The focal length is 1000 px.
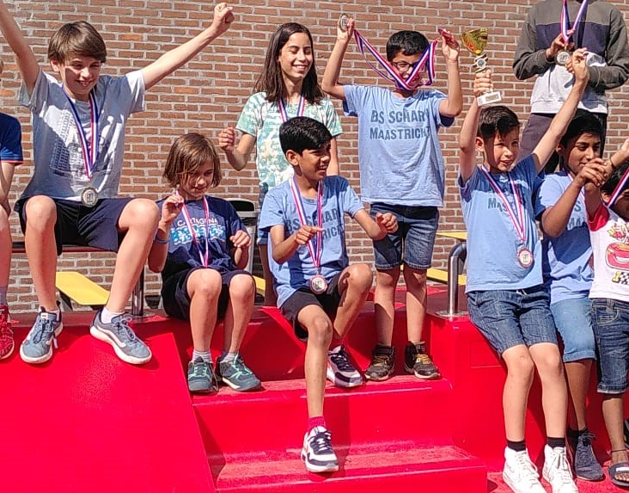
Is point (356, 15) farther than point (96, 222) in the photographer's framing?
Yes

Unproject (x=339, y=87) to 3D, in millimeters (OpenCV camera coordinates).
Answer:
(135, -851, 5339)

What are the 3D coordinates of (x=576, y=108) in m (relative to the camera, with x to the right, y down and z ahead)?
(1.30, -0.68, 4.98)

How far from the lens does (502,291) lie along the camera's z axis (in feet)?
16.0

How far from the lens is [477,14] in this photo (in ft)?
33.2

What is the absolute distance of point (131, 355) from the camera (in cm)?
432

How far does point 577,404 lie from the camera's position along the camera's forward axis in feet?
15.7

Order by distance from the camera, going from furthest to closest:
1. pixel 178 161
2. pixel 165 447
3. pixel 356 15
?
1. pixel 356 15
2. pixel 178 161
3. pixel 165 447

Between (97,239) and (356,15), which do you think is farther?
(356,15)

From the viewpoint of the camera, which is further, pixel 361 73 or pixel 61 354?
pixel 361 73

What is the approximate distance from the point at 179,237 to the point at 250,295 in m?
0.57

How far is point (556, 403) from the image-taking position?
181 inches

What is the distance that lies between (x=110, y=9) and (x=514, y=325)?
560cm

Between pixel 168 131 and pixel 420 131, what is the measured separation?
4.53 metres

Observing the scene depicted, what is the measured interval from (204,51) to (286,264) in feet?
15.9

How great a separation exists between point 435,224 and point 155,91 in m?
4.69

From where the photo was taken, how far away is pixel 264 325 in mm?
4989

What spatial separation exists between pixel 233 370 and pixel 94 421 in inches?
31.2

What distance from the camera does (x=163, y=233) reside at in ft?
15.2

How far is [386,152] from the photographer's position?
5158 millimetres

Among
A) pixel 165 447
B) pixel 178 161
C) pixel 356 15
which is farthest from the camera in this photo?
pixel 356 15

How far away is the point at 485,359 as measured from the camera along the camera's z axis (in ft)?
16.0

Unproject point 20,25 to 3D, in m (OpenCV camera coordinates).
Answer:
(-2.55, -1.91, 8.60)
